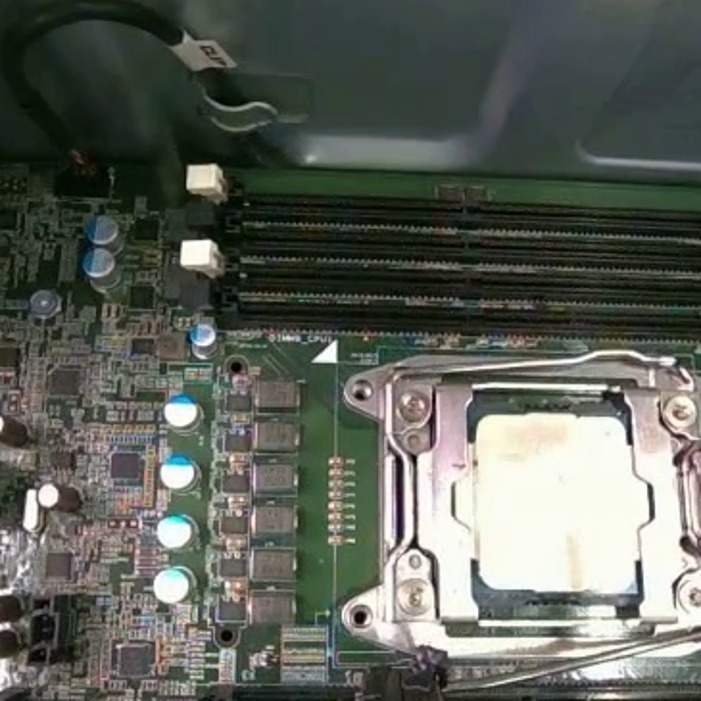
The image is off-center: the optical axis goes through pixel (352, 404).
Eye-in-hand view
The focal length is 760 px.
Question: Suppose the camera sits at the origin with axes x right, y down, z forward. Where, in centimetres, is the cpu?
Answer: 5.0, 2.5, 18.8

